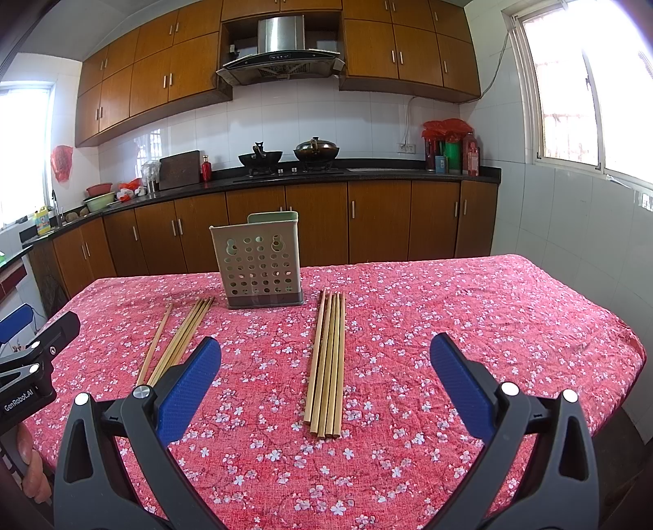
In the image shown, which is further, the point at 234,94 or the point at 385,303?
the point at 234,94

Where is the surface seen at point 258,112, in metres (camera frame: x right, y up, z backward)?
(-0.557, 1.267, -1.760)

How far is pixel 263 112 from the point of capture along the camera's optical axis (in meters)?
1.764

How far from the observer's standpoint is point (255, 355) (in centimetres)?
29.7

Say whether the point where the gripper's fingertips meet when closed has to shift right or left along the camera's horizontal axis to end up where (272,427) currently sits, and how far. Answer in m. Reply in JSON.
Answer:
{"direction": "left", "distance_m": 0.053}

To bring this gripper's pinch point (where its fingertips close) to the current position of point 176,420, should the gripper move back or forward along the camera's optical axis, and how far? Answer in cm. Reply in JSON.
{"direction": "back", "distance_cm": 6.5}

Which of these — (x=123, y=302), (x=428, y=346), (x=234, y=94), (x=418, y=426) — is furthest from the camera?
(x=234, y=94)

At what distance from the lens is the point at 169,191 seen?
1.630 m

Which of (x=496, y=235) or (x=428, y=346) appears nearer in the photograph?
(x=428, y=346)

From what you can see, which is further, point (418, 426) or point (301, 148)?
point (301, 148)

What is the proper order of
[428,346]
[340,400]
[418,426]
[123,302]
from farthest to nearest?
[123,302] → [428,346] → [340,400] → [418,426]

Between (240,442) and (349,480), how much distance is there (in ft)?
0.345

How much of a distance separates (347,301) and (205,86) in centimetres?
184.6

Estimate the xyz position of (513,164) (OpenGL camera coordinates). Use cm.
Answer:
(133.2, 71.3, -131.8)

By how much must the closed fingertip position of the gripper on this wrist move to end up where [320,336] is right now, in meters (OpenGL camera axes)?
(-0.008, -0.061, -0.204)

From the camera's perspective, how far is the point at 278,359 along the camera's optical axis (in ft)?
0.964

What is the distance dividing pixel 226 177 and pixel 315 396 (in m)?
2.083

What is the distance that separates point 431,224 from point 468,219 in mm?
320

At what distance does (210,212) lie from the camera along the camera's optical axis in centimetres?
148.4

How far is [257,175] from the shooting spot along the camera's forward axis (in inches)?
65.74

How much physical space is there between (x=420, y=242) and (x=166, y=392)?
1771mm

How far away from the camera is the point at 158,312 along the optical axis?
0.384m

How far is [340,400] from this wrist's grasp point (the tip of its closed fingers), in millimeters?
147

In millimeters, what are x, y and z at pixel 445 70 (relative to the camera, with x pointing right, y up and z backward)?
(925, 1512, -1348)

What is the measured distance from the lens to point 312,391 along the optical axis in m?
0.245

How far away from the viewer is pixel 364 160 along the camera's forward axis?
1.974 metres

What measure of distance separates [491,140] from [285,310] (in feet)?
6.730
